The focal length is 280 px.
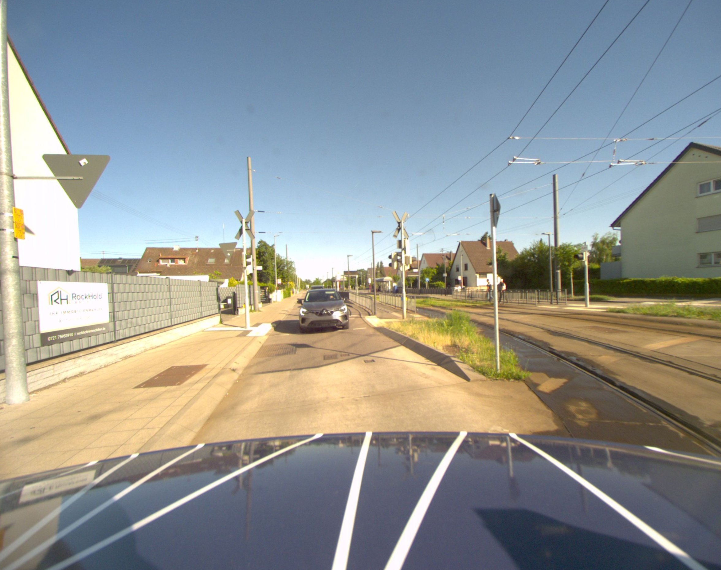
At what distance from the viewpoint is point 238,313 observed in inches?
688

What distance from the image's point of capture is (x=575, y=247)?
21.7 meters

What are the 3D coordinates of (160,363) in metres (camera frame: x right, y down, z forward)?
(-4.47, 1.76, 6.37)

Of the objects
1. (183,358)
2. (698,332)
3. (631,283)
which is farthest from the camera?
(631,283)

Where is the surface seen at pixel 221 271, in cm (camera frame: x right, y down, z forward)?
(-2018, -189, 4134)

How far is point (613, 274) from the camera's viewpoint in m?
27.3

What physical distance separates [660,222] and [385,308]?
2553cm

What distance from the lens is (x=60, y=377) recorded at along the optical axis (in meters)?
4.67

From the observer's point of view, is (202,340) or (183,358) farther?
(202,340)

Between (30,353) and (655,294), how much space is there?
30.9 m

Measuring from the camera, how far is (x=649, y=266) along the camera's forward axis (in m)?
24.2

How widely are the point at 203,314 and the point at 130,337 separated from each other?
15.6 feet

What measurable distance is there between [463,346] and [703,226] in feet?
94.5

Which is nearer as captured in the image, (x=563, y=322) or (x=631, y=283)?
(x=563, y=322)

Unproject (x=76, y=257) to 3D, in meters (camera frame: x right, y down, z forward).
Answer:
(-11.72, -1.10, 12.02)

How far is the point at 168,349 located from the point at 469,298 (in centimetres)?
2372

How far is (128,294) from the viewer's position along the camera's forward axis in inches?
262

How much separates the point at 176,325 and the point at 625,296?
29.9 m

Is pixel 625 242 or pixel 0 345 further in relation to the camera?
pixel 625 242

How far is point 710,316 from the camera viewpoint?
9764mm

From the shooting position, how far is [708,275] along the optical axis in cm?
2074

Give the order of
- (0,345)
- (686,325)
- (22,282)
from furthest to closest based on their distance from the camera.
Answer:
(686,325) > (22,282) > (0,345)

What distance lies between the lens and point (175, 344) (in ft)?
28.5
